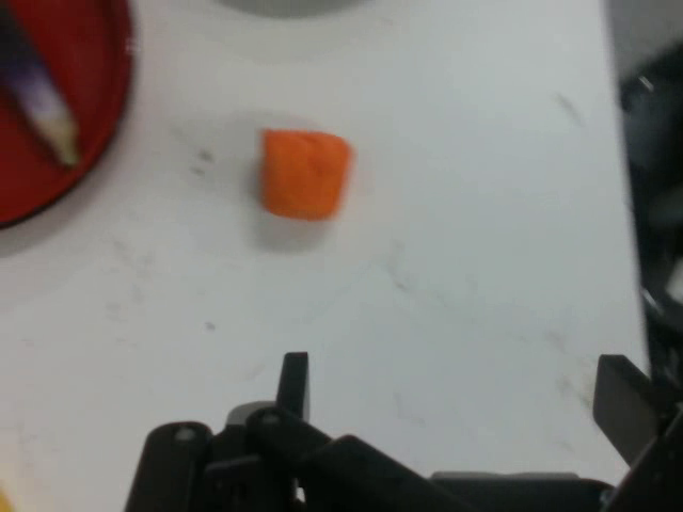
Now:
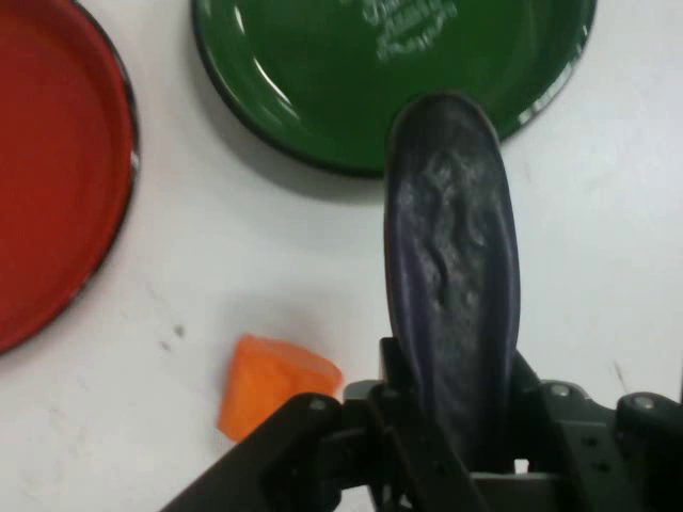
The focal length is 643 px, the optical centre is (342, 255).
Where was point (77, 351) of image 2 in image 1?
[122, 191]
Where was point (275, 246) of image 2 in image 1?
[269, 67]
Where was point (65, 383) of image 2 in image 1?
[119, 219]
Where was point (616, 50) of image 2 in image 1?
out of view
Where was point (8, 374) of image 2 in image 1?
[67, 224]
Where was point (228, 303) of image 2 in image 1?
[241, 123]
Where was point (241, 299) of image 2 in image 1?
[251, 117]
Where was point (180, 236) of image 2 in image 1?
[185, 76]
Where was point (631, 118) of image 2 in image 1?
out of view
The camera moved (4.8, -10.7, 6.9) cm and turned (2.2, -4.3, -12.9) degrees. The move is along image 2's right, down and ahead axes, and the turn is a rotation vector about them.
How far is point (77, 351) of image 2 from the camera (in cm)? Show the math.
Match in image 1: (122, 191)
Lens distortion: small
Corrected for the turn = (122, 191) rotated by (-2.2, 4.3, 12.9) degrees = (192, 176)
Parallax in y = 176 - 351 = -175 px
Pixels from centre = 176 - 255 = -79 px
Depth = (focal length * move down - pixels from centre * move ahead) / parallax = (643 * (-10.7) - (-79) * 6.9) / (-175) = (-6880.1 - (-545.1)) / (-175) = -6335 / (-175) = 36.2 cm
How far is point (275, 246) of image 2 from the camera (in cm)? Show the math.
Match in image 1: (269, 67)
Lens distortion: small
Corrected for the turn = (269, 67) rotated by (-2.2, 4.3, 12.9) degrees = (358, 88)
Parallax in y = 88 - 246 = -158 px
Pixels from centre = 88 - 255 = -167 px
Depth = (focal length * move down - pixels from centre * move ahead) / parallax = (643 * (-10.7) - (-167) * 6.9) / (-158) = (-6880.1 - (-1152.3)) / (-158) = -5727.8 / (-158) = 36.3 cm
